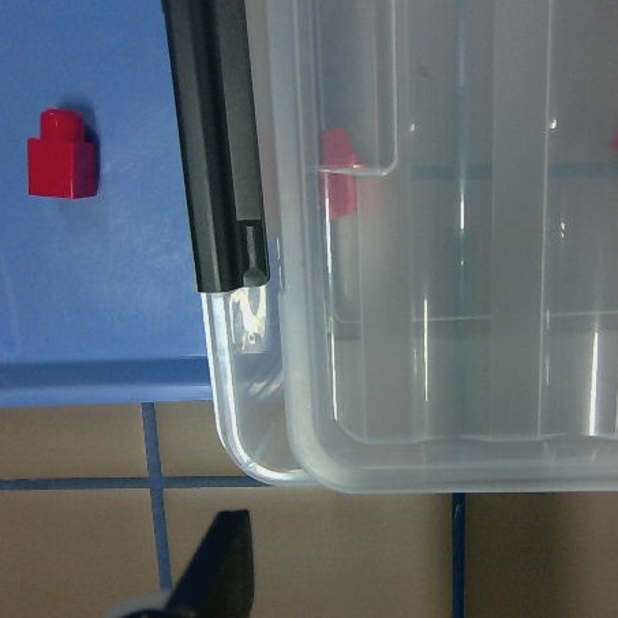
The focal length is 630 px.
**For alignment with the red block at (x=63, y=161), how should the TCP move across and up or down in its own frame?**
left 23.3 cm, then up 11.5 cm

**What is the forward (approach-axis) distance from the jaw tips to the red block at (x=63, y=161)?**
27.2 cm

